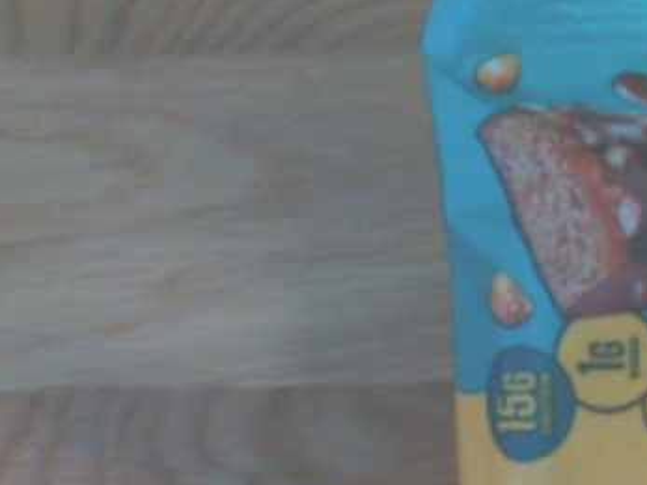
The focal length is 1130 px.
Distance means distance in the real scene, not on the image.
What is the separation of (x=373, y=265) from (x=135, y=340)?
0.040 m

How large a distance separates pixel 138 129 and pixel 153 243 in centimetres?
1.8

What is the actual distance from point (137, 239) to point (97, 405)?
0.027 m

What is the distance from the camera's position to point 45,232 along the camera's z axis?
18.2 cm

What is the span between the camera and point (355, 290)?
0.181 metres

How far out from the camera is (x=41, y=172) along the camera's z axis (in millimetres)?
183

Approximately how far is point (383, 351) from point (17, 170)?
65 mm

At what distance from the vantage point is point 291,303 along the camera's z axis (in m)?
0.181

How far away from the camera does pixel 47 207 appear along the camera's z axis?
7.18 inches

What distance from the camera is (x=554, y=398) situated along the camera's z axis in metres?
0.117

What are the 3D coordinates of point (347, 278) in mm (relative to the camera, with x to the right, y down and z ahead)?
(4, 6, 181)

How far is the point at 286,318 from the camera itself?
181 mm

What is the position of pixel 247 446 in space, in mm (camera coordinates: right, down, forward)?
(-12, 33, 180)

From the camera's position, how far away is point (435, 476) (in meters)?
0.179

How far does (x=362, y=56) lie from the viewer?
183mm

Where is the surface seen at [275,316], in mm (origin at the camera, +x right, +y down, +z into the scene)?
(-8, 12, 181)

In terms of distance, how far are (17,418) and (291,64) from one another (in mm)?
71

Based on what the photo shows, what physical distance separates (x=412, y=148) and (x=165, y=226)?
4.2cm
